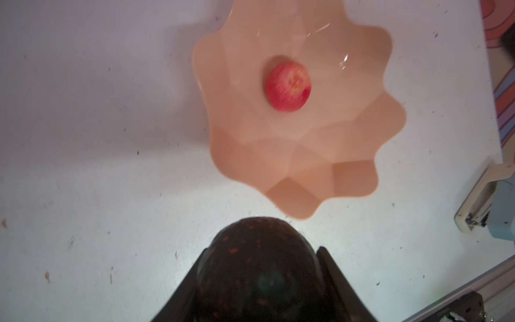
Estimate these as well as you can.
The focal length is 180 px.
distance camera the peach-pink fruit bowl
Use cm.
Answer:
The range from the camera to the peach-pink fruit bowl is 24.7 cm.
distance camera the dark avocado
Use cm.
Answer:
The range from the camera to the dark avocado is 6.5 cm.
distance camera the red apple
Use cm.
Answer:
The range from the camera to the red apple is 20.5 cm.
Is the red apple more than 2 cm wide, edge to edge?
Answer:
Yes.
